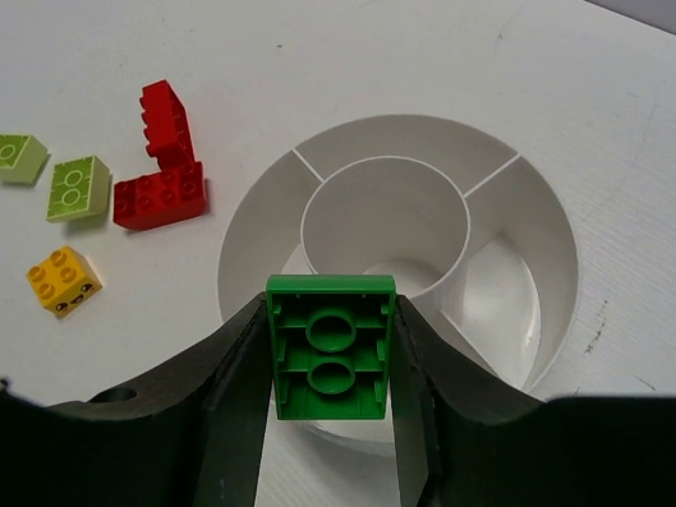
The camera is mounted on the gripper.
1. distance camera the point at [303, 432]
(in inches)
~10.6 in.
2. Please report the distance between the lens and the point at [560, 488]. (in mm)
~35 mm.
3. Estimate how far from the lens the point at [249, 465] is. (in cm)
~10.8 cm.
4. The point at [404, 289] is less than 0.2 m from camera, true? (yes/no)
No.
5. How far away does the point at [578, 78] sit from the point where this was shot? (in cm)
~34.3 cm.
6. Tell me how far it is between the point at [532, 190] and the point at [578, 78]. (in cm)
~17.7 cm.
